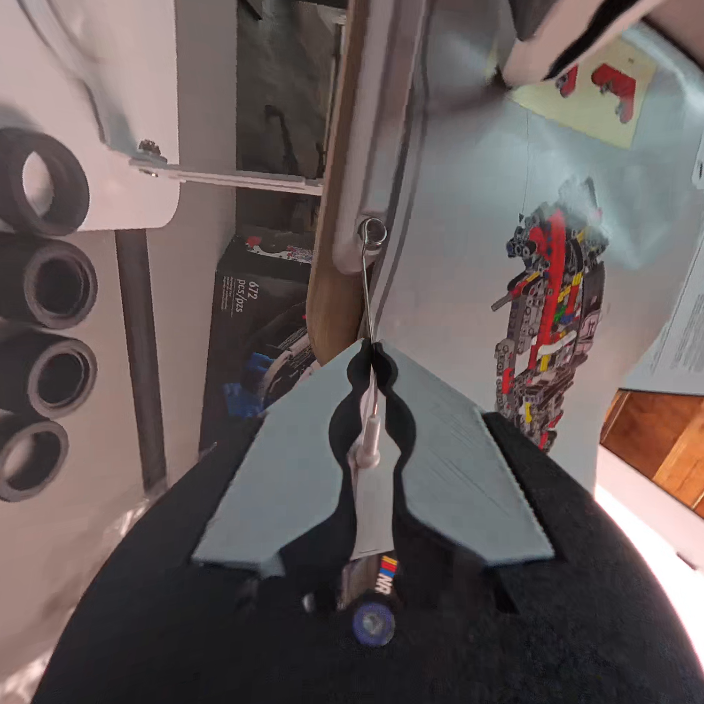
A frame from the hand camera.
Operator: Next: the point at (37, 400) or the point at (324, 291), which is closer to the camera?
Robot: point at (324, 291)
Operator: Say the depth of the point at (702, 238). Give it in mm. Just the number.
Robot: 228
Operator: depth from camera for the point at (474, 347)
Give it in mm. Just the number.
Robot: 177
Operator: what is distance between the point at (702, 238) and the point at (579, 479)
Give it in mm. Just the number.
Robot: 171
